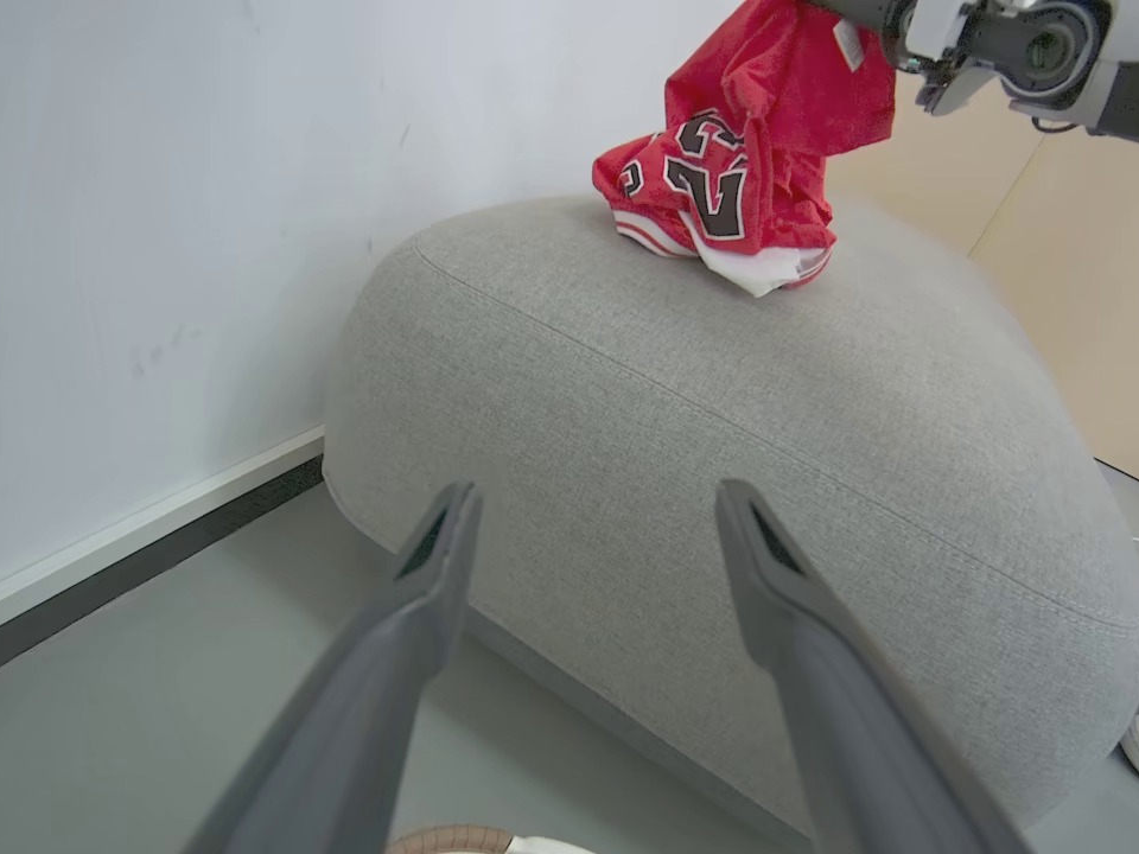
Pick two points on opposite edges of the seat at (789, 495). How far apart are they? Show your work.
True span ≈ 51.2 cm
Endpoints: (413, 237), (1125, 726)
Apparent span = √((1125 - 413)² + (726 - 237)²) = 864 px
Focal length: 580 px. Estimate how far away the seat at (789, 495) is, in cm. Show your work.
Depth = focal length × true span / apparent span = 580 × 51.2 / 864 = 34.4 cm
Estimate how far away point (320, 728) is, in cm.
6.2
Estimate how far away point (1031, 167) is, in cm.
123.9
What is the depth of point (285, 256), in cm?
46.0
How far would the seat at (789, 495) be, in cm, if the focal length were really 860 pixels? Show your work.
Depth = focal length × true span / apparent span = 860 × 51.2 / 864 = 51.0 cm
